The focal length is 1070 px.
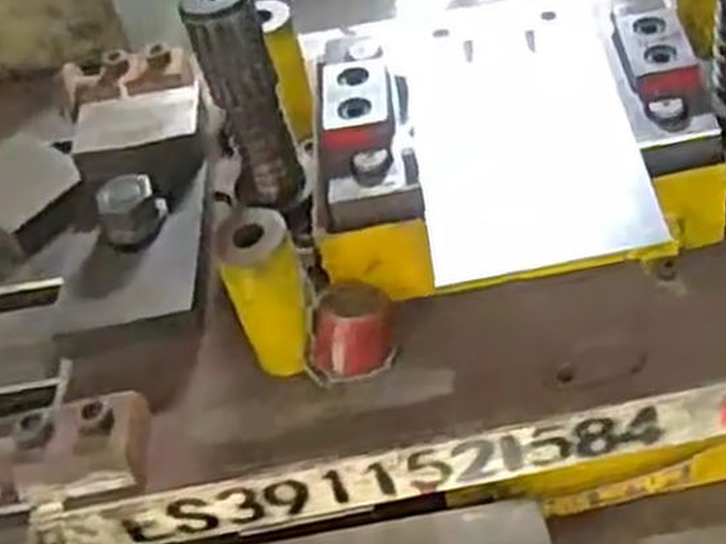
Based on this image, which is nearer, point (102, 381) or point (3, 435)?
point (3, 435)

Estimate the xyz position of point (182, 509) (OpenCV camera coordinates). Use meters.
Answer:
(-0.093, 0.125, 0.615)

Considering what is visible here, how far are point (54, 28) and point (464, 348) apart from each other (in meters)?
0.682

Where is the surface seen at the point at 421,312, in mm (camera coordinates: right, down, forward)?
(35, 23, 628)

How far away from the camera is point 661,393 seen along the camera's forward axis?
1.896ft

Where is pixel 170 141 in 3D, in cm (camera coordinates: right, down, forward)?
(-12.7, -8.9, 73.7)

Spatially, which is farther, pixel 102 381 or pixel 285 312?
pixel 102 381

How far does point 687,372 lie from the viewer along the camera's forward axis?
1.935ft

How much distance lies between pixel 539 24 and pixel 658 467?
28.3cm

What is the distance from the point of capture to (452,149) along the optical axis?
612 mm

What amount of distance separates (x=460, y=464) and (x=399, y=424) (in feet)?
0.132

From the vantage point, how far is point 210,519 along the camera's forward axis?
62.5 centimetres

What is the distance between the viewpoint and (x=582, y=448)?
1.945ft

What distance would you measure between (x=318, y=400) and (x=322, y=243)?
87mm

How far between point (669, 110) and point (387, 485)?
26.1 cm

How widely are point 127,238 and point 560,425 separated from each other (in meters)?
0.300

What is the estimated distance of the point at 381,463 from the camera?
598 mm

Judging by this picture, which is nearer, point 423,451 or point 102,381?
point 423,451

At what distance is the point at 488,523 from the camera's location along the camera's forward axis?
2.048 feet

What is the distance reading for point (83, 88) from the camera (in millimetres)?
816

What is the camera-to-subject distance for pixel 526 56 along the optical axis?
0.648 metres
